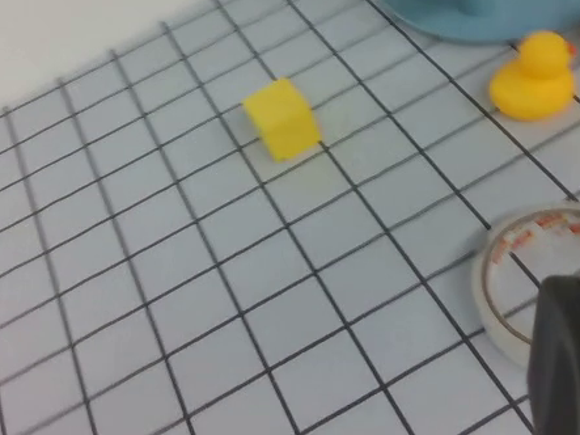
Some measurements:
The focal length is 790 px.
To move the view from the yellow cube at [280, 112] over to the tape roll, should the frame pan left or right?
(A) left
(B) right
(B) right

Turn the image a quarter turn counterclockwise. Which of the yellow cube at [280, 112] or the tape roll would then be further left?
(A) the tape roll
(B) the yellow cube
(B) the yellow cube

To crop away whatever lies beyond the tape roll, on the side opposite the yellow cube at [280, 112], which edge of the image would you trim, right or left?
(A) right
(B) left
(A) right

